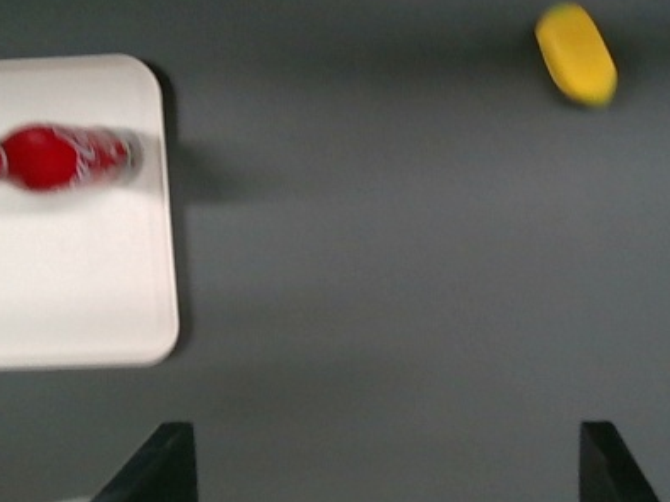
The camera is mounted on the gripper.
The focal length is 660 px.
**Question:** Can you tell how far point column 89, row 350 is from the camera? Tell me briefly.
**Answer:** Roughly 622 mm from the viewpoint.

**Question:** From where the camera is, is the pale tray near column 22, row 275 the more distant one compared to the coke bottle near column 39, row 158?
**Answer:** yes

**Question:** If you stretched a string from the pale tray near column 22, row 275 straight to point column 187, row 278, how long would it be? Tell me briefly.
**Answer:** About 147 mm, straight-line.

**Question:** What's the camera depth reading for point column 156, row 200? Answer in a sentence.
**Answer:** That's 595 mm.

